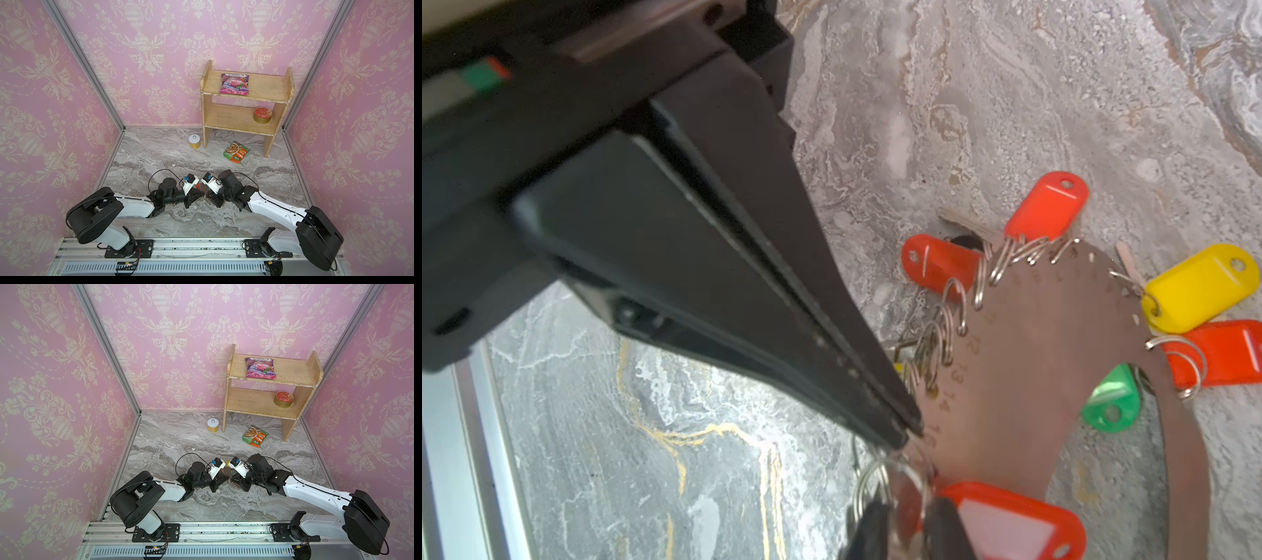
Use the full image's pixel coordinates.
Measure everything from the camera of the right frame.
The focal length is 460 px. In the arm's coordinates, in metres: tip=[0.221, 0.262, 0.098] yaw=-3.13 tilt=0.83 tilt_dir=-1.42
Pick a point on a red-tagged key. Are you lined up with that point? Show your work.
Red-tagged key: at (1011, 532)
Spot straight below the gripper: (907, 519)
Gap right in the image ≈ 0.024 m
Gap up in the image ≈ -0.004 m
Image right, in the arm's axes = (cos(yaw), sin(yaw)) = (cos(-3.13), sin(-3.13)) = (-1.000, -0.012)
Image up, in the arm's axes = (-sin(yaw), cos(yaw)) = (0.012, -1.000)
Move = gap right × image right + gap up × image up = 0.024 × (-1.000, -0.012) + (-0.004) × (0.012, -1.000) = (-0.024, 0.004) m
Target = tip + move = (0.221, 0.262) + (-0.024, 0.004) = (0.197, 0.266) m
Length of the move = √((-0.024)² + 0.004²) = 0.024 m
Lined up (within 0.02 m)? 0.024 ≥ 0.02, so no
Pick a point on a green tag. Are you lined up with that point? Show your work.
Green tag: at (1113, 398)
Spot straight below the gripper: (907, 519)
Gap right in the image ≈ 0.063 m
Gap up in the image ≈ 0.028 m
Image right, in the arm's axes = (cos(yaw), sin(yaw)) = (cos(-3.13), sin(-3.13)) = (-1.000, -0.012)
Image up, in the arm's axes = (-sin(yaw), cos(yaw)) = (0.012, -1.000)
Move = gap right × image right + gap up × image up = 0.063 × (-1.000, -0.012) + 0.028 × (0.012, -1.000) = (-0.063, -0.029) m
Target = tip + move = (0.221, 0.262) + (-0.063, -0.029) = (0.158, 0.233) m
Length of the move = √((-0.063)² + (-0.029)²) = 0.069 m
Lined up (within 0.02 m)? 0.069 ≥ 0.02, so no
